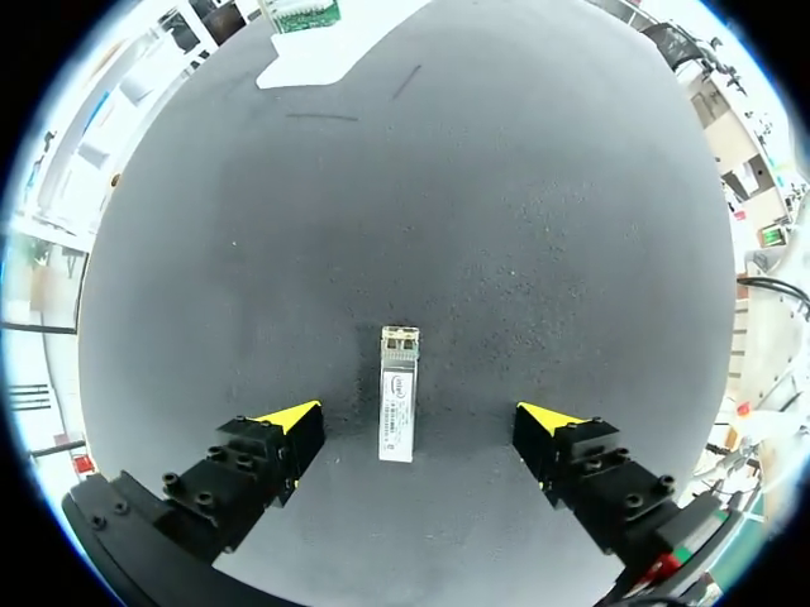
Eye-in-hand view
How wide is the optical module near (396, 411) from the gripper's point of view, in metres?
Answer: Approximately 0.014 m
